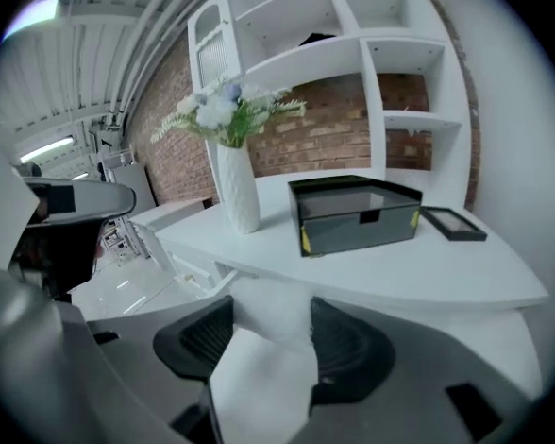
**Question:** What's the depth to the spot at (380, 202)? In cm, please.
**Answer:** 19.0 cm

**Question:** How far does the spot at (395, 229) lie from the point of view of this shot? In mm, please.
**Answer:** 183 mm

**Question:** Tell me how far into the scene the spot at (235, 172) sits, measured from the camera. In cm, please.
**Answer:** 25.3 cm

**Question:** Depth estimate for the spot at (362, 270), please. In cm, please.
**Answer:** 15.8 cm

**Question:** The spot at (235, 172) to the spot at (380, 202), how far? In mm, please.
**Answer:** 250 mm

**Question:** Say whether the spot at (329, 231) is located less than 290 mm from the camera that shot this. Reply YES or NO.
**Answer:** YES

